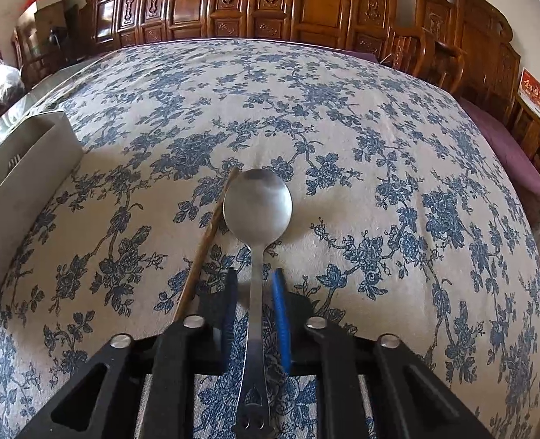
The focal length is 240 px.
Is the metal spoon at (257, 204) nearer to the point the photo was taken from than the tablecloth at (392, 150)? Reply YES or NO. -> YES
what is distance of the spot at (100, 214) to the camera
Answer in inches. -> 5.9in
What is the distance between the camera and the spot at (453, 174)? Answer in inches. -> 8.1in
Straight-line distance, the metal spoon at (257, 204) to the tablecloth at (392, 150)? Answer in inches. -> 6.3in
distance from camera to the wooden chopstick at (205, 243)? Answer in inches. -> 5.6in
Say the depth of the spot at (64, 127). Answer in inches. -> 5.9in
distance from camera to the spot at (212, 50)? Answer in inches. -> 16.0in
